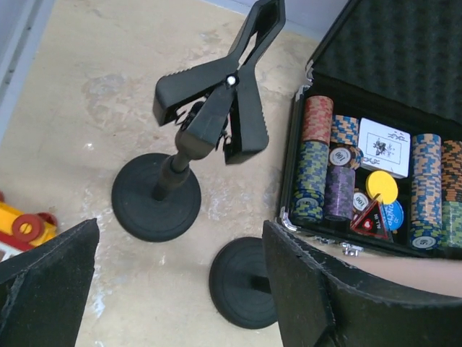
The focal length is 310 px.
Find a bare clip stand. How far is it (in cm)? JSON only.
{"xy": [137, 196], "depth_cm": 36.6}
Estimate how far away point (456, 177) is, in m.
0.451
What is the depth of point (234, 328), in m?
0.374
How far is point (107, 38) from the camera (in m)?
0.424
